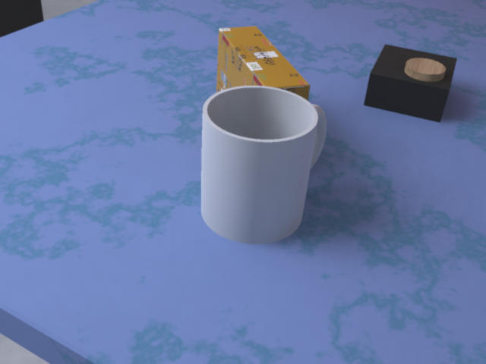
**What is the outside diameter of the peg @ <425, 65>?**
36 mm

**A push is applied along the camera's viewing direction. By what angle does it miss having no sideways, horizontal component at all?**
55 degrees

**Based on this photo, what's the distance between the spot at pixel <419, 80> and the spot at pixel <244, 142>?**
256 mm

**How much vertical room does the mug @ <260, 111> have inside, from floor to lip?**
72 mm

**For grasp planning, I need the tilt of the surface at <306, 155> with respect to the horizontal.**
89 degrees

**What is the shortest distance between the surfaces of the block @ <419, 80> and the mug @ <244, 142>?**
142 mm

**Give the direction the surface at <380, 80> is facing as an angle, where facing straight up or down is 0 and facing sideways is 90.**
90 degrees

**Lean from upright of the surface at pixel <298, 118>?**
0 degrees

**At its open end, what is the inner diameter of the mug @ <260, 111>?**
68 mm

